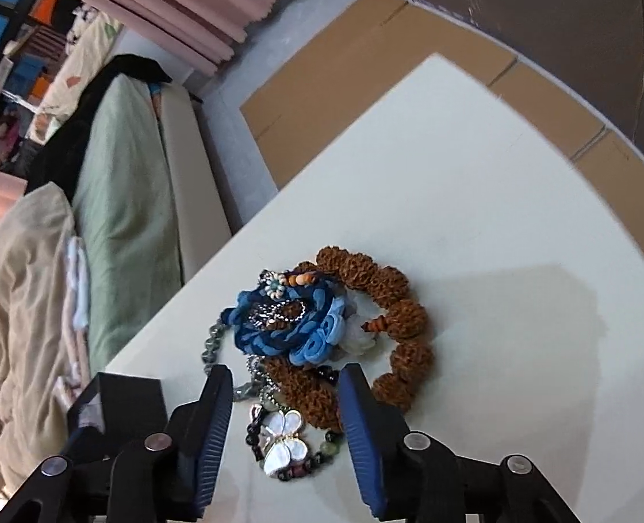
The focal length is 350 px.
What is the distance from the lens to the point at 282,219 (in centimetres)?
22.9

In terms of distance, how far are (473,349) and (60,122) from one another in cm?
156.9

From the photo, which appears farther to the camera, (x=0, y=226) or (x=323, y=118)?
(x=323, y=118)

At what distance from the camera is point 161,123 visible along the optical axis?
0.93 metres

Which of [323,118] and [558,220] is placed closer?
[558,220]

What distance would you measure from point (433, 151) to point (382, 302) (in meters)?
0.08

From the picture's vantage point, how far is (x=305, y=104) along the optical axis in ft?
3.20

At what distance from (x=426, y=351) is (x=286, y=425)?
0.09 meters

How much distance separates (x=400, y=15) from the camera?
847mm

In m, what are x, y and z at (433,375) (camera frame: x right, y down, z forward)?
(0.050, 0.048, 0.144)

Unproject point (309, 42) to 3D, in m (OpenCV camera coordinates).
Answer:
(-0.021, -0.761, 1.064)

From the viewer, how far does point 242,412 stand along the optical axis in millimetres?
204

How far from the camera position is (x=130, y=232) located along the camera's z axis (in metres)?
0.55

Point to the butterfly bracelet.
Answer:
(286, 443)

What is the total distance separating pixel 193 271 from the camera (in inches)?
24.38

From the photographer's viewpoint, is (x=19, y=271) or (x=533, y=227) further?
(x=19, y=271)

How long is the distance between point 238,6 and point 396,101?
1.42m

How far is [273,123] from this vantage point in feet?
3.40
